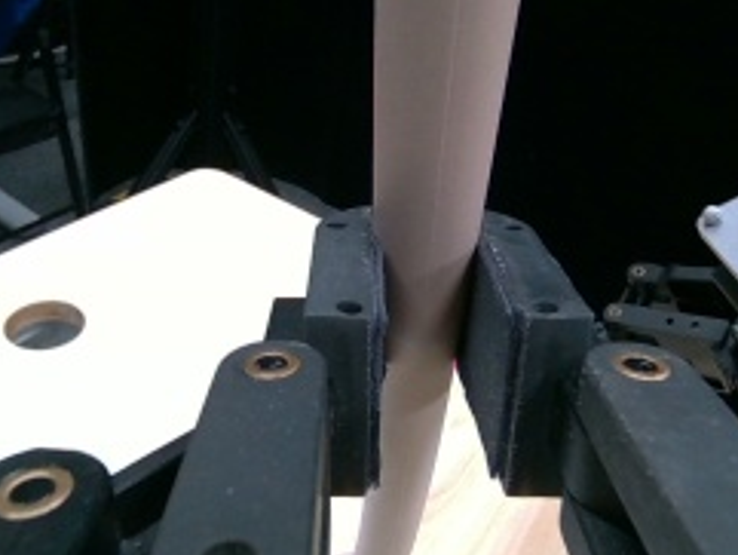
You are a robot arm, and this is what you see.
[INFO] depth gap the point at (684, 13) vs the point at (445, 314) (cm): 90.9
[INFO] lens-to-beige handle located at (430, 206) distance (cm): 9.0
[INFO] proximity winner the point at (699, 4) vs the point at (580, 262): point at (699, 4)
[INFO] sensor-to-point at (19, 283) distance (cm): 47.6
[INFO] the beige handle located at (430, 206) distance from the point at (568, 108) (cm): 118.2
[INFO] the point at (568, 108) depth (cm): 118.1
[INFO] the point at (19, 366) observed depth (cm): 41.4
